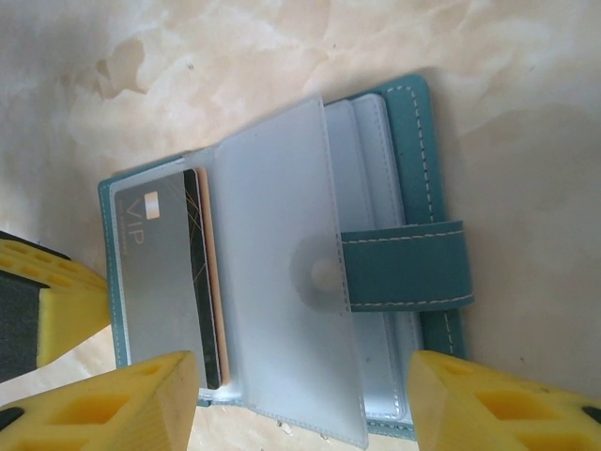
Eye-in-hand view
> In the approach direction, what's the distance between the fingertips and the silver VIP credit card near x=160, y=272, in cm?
6
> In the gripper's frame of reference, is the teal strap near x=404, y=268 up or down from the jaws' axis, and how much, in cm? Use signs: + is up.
2
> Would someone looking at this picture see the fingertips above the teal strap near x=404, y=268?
no
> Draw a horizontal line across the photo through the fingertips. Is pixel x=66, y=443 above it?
no
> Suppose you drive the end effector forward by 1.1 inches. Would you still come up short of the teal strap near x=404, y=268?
no
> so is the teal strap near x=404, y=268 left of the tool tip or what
no
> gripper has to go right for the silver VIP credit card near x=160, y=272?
no
